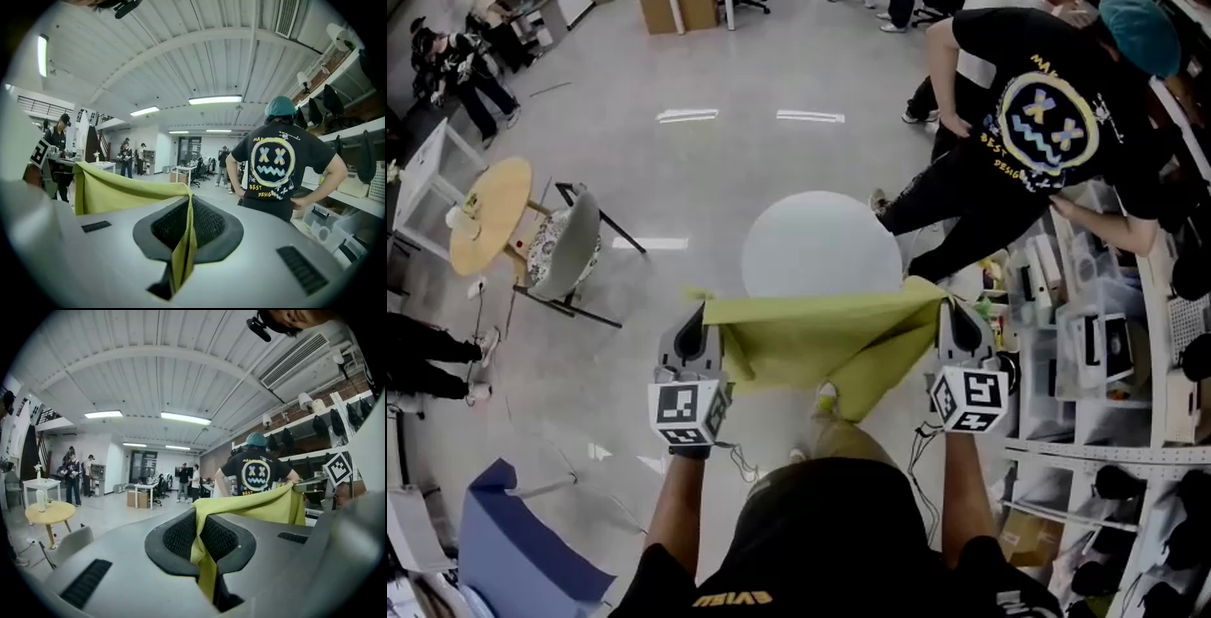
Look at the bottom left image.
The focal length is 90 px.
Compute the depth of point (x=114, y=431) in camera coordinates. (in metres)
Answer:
Roughly 3.092 m.
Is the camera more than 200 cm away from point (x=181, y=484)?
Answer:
Yes
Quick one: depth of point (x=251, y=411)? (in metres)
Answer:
About 1.951 m from the camera.
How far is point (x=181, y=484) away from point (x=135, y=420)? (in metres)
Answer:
The distance is about 2.862 m.
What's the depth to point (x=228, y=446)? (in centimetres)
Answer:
322.5 cm or so.
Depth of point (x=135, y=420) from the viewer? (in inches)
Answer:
Around 99.2 in.
